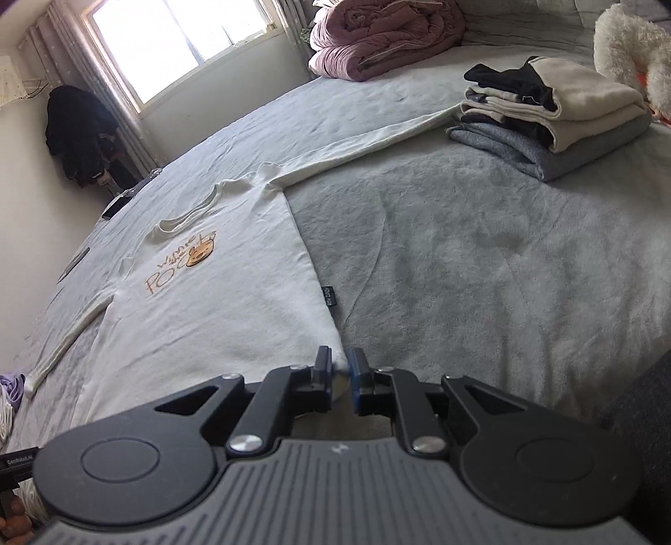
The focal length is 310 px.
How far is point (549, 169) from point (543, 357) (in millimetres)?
183

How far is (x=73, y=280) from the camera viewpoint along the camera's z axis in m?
0.808

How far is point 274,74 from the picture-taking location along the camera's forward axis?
6.985 feet

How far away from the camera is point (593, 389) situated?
11.2 centimetres

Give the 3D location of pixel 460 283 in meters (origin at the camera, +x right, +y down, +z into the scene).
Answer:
(0.082, 0.003, 0.198)

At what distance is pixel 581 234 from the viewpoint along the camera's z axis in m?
0.178

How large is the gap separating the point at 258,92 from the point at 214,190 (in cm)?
219.8

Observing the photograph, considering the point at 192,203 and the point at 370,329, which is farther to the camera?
the point at 192,203

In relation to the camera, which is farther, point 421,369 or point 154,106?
point 154,106

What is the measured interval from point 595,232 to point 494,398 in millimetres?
191

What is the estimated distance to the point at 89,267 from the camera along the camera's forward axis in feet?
2.573

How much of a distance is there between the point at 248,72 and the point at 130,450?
9.035 feet

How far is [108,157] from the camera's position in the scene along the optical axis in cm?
193.1

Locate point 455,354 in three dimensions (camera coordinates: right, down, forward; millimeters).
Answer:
(67, 43, 165)

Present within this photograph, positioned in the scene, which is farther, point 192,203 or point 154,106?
point 154,106

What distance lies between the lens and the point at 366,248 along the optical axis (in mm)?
264

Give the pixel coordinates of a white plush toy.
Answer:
[628, 58]

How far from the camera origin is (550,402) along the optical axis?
0.397ft
